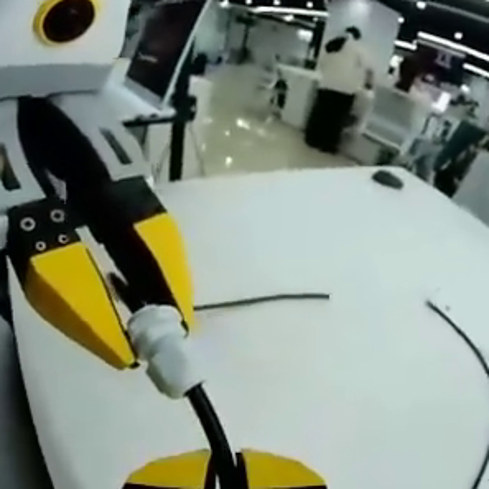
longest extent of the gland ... 34 millimetres
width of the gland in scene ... 18 millimetres
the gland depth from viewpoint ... 115 millimetres
